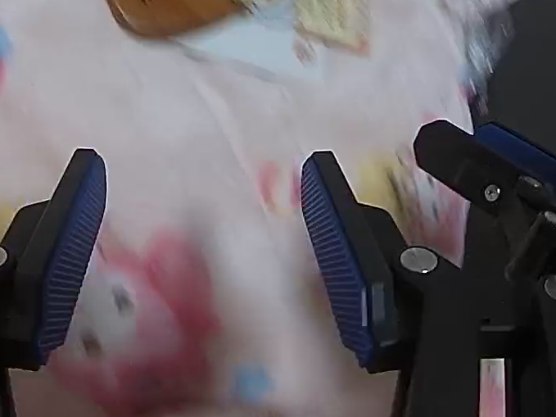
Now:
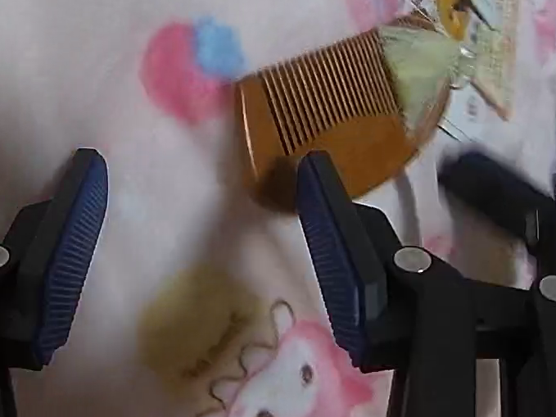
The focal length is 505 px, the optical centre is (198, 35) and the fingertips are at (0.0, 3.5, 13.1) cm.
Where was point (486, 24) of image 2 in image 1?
out of view
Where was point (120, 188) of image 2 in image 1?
out of view
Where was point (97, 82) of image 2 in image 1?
out of view
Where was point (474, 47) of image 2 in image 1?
[294, 0]
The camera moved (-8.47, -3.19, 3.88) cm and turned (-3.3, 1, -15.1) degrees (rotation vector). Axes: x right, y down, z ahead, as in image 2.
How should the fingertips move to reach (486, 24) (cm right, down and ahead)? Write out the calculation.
Match in image 1: out of view, so can't triangulate
Depth by eye ≈ 23.3 cm
Right of the camera ≈ 15.1 cm
Down from the camera ≈ -0.6 cm
Offset = (right, down, depth) - fingertips = (15.1, -0.6, 23.3) - (0.0, 3.5, 13.1) = (15.1, -4.1, 10.2) cm
Between the fingers? no
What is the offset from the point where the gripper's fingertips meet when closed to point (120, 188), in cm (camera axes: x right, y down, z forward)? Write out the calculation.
Match in image 1: out of view, so can't triangulate
Depth by eye ≈ 11.2 cm
Right of the camera = (x - centre x) · depth / focal length = (120 - 198) · 11.2 / 505 = -1.7 cm
Down from the camera = (y - centre y) · depth / focal length = (188 - 35) · 11.2 / 505 = 3.4 cm
Offset = (right, down, depth) - fingertips = (-1.7, 3.4, 11.2) - (0.0, 3.5, 13.1) = (-1.7, -0.1, -1.9) cm
Between the fingers? yes
